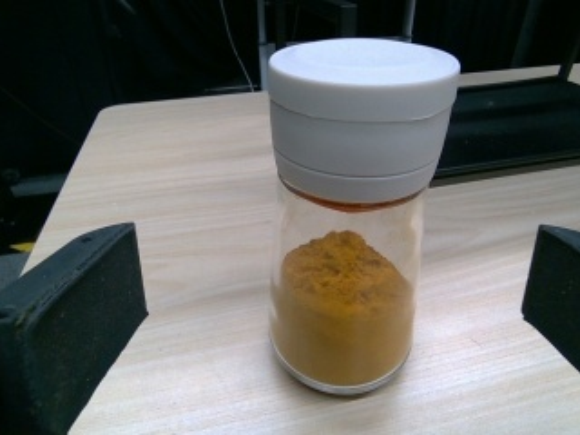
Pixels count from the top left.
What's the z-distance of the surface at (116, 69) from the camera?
62.6 in.

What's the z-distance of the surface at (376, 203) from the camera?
4.7 in.

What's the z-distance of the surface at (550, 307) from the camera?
3.4 in.

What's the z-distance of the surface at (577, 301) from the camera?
3.1 in.

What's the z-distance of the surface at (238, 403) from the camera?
6.8 in.

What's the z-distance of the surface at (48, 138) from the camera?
64.1 in.

